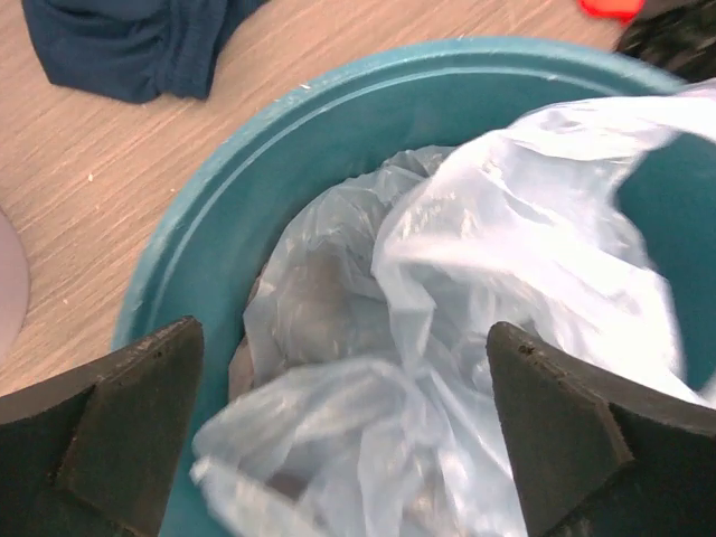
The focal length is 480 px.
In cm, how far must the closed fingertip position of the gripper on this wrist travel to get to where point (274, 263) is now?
8.2

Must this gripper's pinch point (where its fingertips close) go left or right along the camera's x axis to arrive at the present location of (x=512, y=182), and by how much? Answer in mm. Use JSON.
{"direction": "right", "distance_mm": 49}

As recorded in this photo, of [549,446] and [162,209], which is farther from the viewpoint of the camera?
[162,209]

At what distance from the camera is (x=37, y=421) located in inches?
2.80

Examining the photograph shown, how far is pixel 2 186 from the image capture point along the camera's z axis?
0.43 m

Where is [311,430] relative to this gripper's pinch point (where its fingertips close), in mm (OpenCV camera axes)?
(-13, 42, 30)

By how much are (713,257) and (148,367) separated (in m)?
0.19

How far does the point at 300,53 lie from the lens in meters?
0.44

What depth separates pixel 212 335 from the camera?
209mm

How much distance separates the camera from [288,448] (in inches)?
7.08

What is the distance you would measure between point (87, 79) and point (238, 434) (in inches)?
15.02

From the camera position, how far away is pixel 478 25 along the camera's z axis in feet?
1.45

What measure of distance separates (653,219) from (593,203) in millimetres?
58

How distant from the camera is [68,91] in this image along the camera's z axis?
0.44 m

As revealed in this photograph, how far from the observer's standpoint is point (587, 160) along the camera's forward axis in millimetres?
147

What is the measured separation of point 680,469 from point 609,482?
0.02 metres

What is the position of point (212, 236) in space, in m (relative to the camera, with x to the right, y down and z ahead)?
(-0.053, -0.012, 0.175)

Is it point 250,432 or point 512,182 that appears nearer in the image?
point 512,182

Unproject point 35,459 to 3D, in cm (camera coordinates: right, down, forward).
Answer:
(-4.7, 2.8, 7.0)

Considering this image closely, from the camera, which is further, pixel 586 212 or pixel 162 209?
pixel 162 209

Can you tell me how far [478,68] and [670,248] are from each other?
4.05 inches

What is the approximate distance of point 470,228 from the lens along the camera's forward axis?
0.451 feet

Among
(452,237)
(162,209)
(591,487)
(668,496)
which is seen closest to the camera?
(668,496)

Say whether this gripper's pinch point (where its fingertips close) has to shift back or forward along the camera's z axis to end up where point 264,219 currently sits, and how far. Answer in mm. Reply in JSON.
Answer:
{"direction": "forward", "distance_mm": 50}

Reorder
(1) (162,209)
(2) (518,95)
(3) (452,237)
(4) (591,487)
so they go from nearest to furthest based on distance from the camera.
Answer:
(4) (591,487)
(3) (452,237)
(2) (518,95)
(1) (162,209)

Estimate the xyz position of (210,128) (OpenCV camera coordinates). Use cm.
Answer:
(-13.3, -12.7, 43.5)

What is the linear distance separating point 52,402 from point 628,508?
3.74 inches
